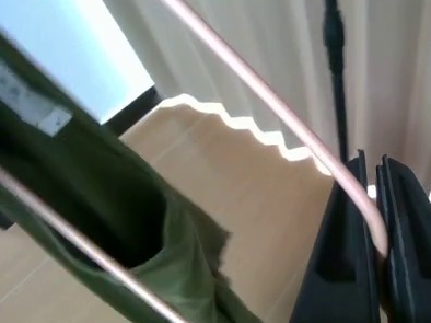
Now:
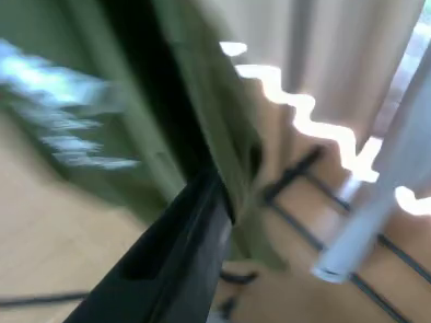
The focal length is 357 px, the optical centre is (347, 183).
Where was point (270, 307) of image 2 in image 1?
out of view
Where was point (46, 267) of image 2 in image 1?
out of view
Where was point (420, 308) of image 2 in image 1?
out of view
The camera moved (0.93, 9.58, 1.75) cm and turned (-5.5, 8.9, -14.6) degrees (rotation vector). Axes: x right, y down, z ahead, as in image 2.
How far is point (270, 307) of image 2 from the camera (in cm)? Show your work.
Match in image 1: out of view, so can't triangulate
Depth ~ 94.1 cm
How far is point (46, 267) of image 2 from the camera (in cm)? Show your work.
Match in image 1: out of view, so can't triangulate
Depth ~ 88.8 cm
